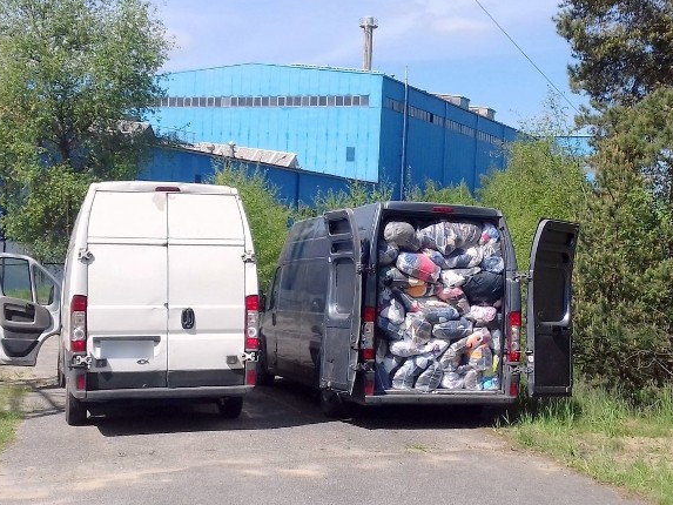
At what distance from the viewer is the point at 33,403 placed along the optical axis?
1312cm

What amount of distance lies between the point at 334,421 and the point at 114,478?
3.84 meters

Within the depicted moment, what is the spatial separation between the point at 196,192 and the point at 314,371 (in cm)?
274

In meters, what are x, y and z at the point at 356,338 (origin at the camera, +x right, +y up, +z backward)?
(0.22, -0.93, -10.67)

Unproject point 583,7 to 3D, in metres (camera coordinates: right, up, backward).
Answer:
(4.41, 4.38, -17.64)

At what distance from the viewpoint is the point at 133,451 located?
9.69 meters

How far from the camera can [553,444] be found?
9814 millimetres

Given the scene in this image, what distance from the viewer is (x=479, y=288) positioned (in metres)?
11.3

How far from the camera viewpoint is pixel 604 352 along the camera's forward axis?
40.7 feet

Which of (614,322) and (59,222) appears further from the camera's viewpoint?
(59,222)

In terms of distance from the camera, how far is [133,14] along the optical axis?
2330cm

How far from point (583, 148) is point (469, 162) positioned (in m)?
37.4

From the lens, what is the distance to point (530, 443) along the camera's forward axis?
10.1 meters

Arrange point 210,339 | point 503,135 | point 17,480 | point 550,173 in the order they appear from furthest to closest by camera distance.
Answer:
point 503,135
point 550,173
point 210,339
point 17,480

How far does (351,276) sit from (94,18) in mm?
14849

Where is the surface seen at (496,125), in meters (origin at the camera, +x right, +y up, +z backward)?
(10.02, 7.99, -61.94)

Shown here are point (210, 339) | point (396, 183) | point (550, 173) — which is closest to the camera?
point (210, 339)

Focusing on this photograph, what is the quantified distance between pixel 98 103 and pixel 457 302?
47.0 ft

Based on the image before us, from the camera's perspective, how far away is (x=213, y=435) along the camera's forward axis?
10.7 meters

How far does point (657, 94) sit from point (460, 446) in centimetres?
659

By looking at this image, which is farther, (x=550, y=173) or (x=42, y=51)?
(x=42, y=51)

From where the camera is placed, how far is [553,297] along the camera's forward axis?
446 inches

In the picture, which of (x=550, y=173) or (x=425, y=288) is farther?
(x=550, y=173)
